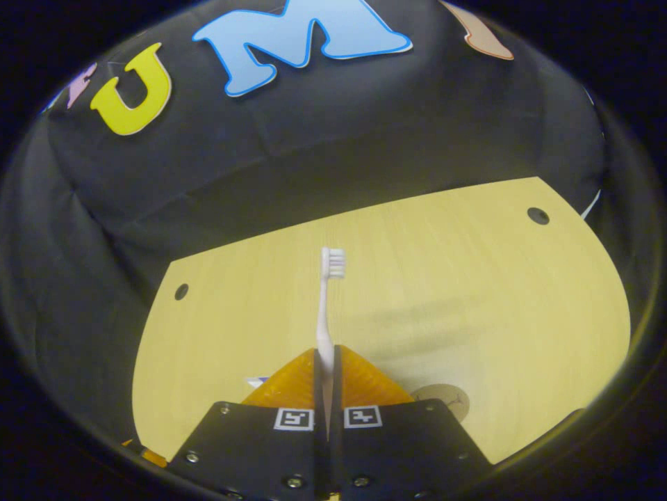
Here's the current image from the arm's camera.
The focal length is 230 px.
I want to know how far the toothbrush seen at (324, 321) is from the camera. A rough figure will do. Don't use digits.
Answer:
One hundred forty millimetres.
Identify the one closer to the camera: point (199, 348) or the coaster seen at (458, 401).
Answer:
The coaster seen at (458, 401).
Check whether the distance from the camera to point (167, 303) is below 240 millimetres.
Answer:
Nope.
I'm wondering how far the coaster seen at (458, 401) is from point (307, 353). A rough figure will do. Don't use digits.
Answer:
Two hundred sixteen millimetres.
whats closer to the camera point (462, 249) or point (307, 353)
Answer:
Point (307, 353).
Find out if point (236, 149) is farther than 500 millimetres from the camera
Answer:
Nope.
which is nearer, point (394, 199) or point (187, 117)
Answer:
Point (187, 117).
Please give distance of the toothbrush seen at (324, 321) from point (167, 303). A rough figure will do. Don't use digits.
Answer:
Five hundred forty-nine millimetres.
